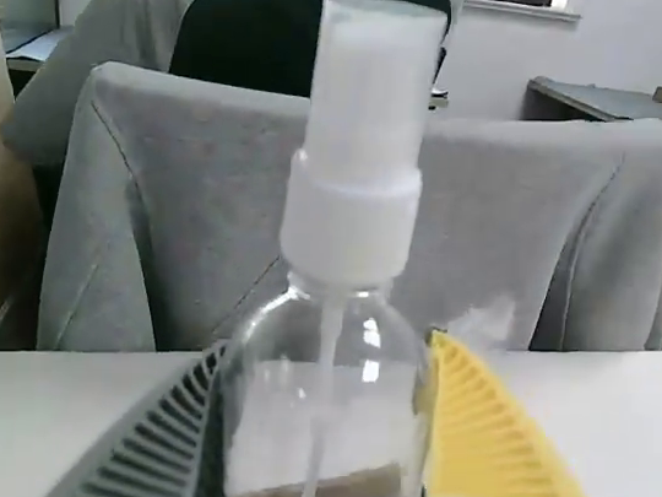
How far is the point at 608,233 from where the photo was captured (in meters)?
0.48

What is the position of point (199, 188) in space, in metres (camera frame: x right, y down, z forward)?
(-0.100, -0.046, 0.415)

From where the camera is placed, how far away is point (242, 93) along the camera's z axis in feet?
1.31

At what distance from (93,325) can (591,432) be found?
394mm

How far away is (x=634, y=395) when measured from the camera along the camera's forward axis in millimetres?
471

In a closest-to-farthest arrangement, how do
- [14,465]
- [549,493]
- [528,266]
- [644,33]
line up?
1. [549,493]
2. [14,465]
3. [528,266]
4. [644,33]

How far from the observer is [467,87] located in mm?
2607

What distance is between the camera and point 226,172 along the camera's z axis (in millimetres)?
408

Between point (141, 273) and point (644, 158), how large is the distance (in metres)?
0.42

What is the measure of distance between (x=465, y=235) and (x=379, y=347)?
0.35 metres

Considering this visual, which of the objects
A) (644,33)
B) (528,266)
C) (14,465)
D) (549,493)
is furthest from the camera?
(644,33)

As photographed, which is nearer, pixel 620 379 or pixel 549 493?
pixel 549 493

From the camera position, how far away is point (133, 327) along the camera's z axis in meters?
0.45

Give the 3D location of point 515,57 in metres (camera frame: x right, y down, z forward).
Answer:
(0.847, -0.879, 2.570)

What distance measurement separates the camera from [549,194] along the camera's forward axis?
1.458 ft

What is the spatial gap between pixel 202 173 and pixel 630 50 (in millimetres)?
2782

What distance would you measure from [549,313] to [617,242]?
0.08 metres

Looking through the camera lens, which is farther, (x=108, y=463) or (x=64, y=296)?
(x=64, y=296)

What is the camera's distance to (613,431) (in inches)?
16.85

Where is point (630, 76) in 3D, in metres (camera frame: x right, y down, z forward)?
(1.411, -0.809, 2.654)

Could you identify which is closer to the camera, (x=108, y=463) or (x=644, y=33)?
(x=108, y=463)

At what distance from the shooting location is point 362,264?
0.319 feet

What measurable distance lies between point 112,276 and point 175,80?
0.526 ft
